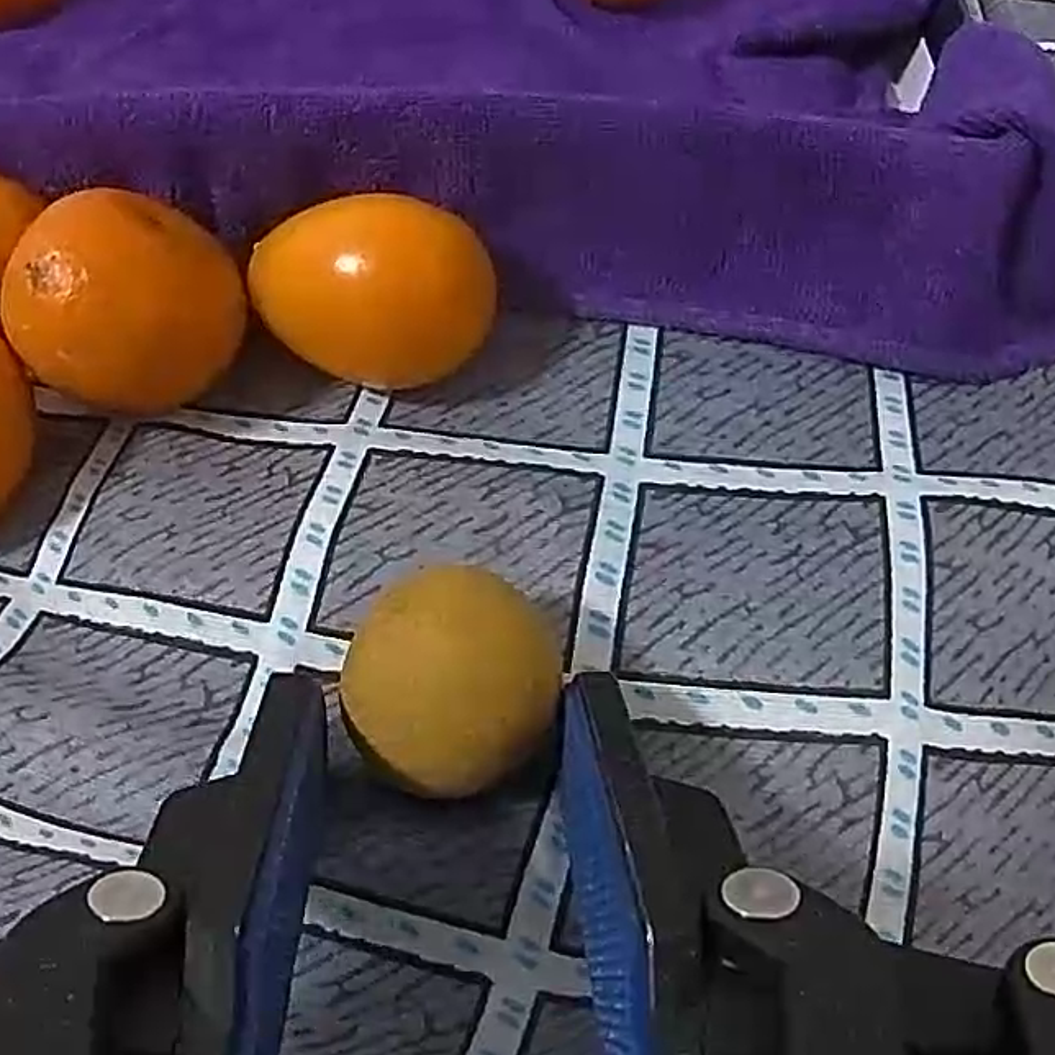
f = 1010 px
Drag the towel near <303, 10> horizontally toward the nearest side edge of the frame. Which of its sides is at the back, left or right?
Right.
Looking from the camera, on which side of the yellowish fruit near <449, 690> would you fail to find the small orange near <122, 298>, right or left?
Right.
